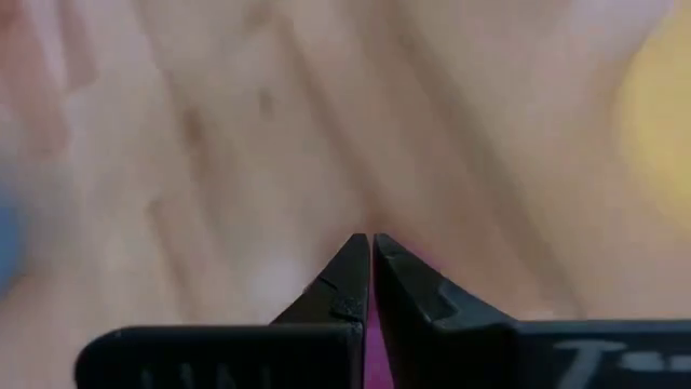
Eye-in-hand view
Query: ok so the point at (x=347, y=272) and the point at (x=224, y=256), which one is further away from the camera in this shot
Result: The point at (x=224, y=256)
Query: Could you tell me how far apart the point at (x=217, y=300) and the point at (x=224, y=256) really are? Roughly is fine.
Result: 0.03 m
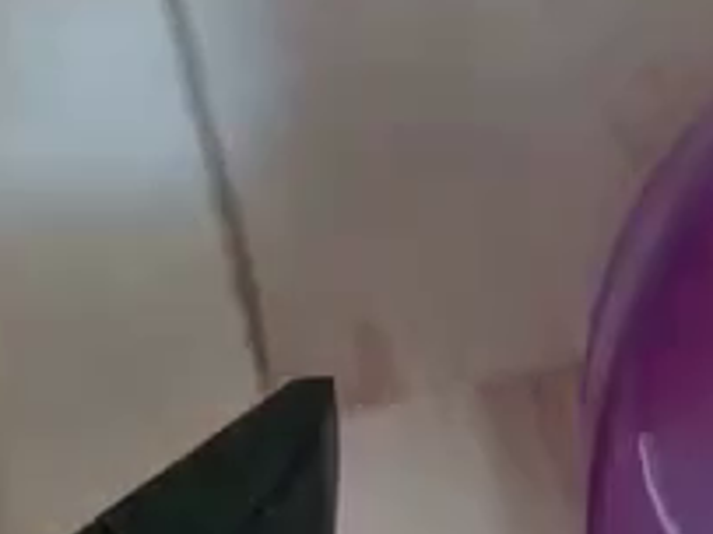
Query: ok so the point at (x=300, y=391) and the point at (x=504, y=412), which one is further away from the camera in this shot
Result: The point at (x=504, y=412)
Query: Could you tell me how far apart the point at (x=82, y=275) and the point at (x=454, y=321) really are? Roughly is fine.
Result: 0.05 m
